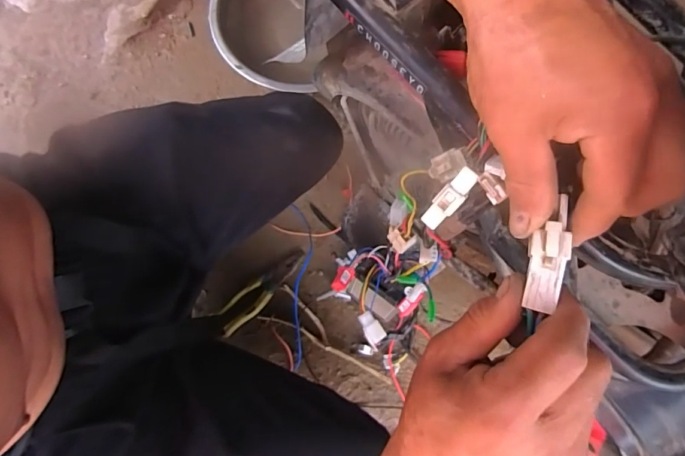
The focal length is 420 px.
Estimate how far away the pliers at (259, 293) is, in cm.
77.3
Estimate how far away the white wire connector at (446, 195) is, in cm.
23.9
